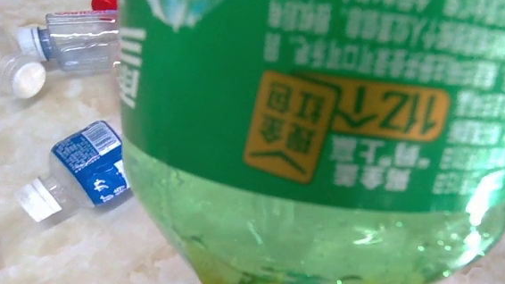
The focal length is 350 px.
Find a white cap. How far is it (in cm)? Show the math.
Pixel: (36, 199)
Opposite edges: (25, 185), (48, 216)
Apparent size = sqrt((48 - 25)^2 + (216 - 185)^2) = 39 px
Real size: about 2.9 cm
Distance from the camera = focal length * real size / apparent size = 350 * 2.9 / 39 = 26.0 cm
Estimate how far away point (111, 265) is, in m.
0.304
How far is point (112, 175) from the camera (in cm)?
28.9
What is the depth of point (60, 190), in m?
0.277
